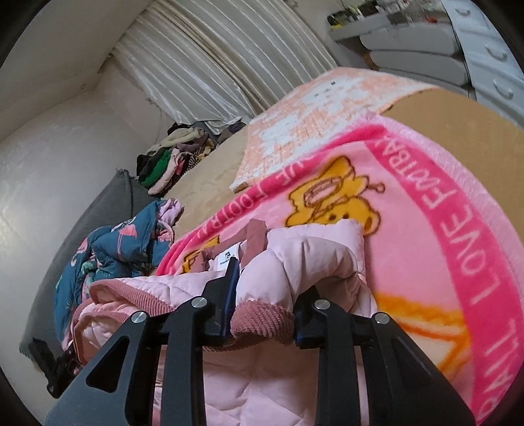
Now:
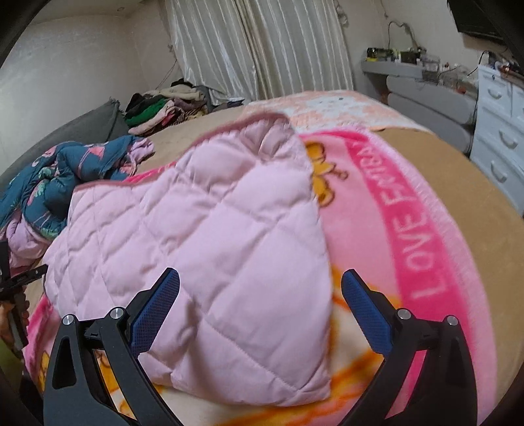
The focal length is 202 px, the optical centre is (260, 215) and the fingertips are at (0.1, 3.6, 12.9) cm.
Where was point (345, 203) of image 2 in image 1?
[392, 221]
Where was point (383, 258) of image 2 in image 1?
[441, 273]
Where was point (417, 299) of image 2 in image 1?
[476, 305]
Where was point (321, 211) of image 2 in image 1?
[371, 240]
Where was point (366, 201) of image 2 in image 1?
[412, 212]
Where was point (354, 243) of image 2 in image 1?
[413, 266]
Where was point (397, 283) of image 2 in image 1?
[457, 296]
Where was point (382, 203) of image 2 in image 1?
[426, 209]
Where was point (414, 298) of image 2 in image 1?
[474, 305]
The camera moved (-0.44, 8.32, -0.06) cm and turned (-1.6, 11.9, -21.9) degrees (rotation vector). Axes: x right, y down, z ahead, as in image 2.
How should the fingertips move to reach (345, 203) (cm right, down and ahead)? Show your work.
Match in image 1: (392, 221)
Lens distortion: too large to triangulate
Depth by eye: about 28.7 cm
Right of the camera: about 12.8 cm
Down from the camera: about -1.9 cm
Offset = (right, down, depth) - fingertips = (12.8, -1.9, 28.7) - (0.1, 3.6, 12.9) = (12.7, -5.5, 15.8) cm
Between the fingers? no
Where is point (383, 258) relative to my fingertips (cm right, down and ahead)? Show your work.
Match in image 1: (441, 273)
Lens distortion: too large to triangulate
Depth by eye: about 19.9 cm
Right of the camera: about 14.2 cm
Down from the camera: about 5.1 cm
Offset = (right, down, depth) - fingertips = (14.2, 5.1, 19.9) - (0.1, 3.6, 12.9) = (14.1, 1.5, 7.0) cm
Between the fingers? no
